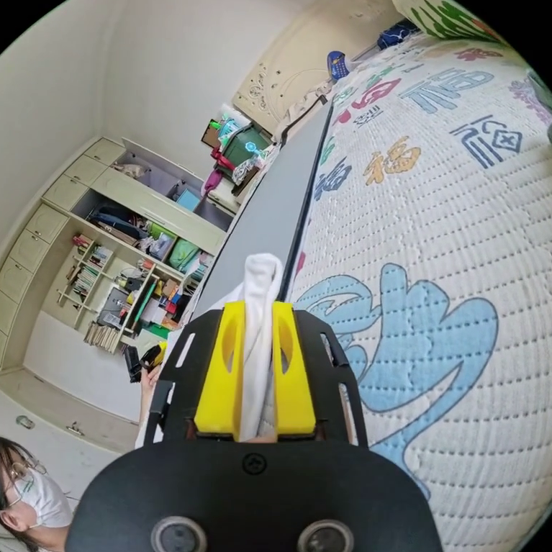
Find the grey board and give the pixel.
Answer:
(268, 209)

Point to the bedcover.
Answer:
[472, 245]

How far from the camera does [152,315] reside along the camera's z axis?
2885mm

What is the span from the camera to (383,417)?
0.332 ft

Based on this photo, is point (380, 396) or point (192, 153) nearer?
point (380, 396)

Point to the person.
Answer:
(30,494)

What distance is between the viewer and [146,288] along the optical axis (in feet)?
9.414

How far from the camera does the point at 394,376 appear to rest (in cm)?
11.3

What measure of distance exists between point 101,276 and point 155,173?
6.960 feet

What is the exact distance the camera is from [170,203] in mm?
3156

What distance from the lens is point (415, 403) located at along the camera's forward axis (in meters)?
0.092

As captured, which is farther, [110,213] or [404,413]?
[110,213]

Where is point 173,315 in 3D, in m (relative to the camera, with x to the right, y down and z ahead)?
(-1.748, 0.635, 3.157)

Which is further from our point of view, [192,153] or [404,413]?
[192,153]

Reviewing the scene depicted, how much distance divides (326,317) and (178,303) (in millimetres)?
3266

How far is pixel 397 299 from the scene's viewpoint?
0.143 meters

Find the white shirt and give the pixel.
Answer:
[262,271]

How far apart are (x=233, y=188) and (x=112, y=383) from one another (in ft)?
12.082

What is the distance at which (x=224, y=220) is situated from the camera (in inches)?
151.83

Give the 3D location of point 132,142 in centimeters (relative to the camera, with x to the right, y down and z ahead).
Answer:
(-244.7, -252.8, 273.2)

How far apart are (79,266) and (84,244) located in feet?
1.332
